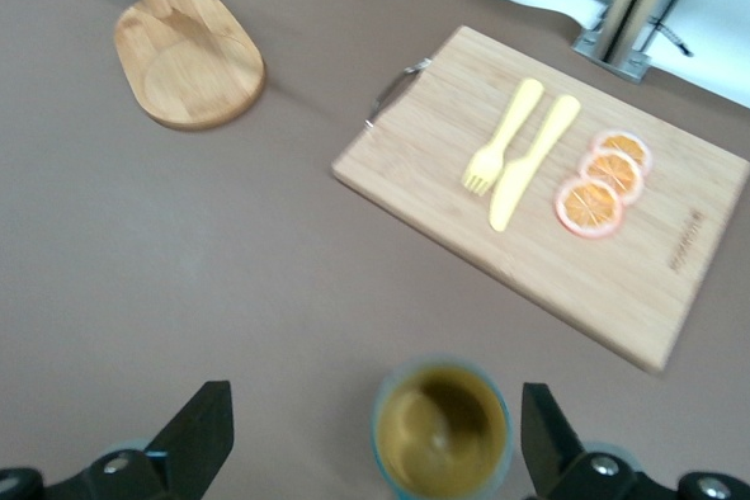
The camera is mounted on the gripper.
With respect to the gripper tips, the lateral displacement of the cup located at [442, 419] is 3.2 centimeters right.
Relative to my fingers, the handle located at [526, 98] is on my right.
Only counting the approach direction, the cup located at [442, 419] is forward of the fingertip plane by 13.9 centimeters.
The side offset from the fingertips to the wooden cutting board located at [625, 288] works out to 19.2 centimeters right.
